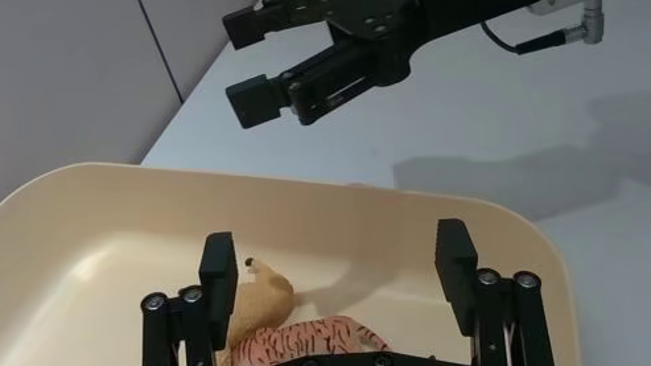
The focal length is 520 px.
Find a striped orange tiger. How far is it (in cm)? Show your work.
Pixel: (333, 334)
Edge pixels: (231, 354), (371, 331)
Apparent size = √((371 - 231)² + (354 - 331)²) = 142 px
Actual size ≈ 8.2 cm
Depth = focal length × actual size / apparent size = 520 × 8.2 / 142 = 30.0 cm
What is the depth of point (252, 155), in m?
0.484
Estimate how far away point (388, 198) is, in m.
0.303
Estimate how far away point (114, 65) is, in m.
0.454
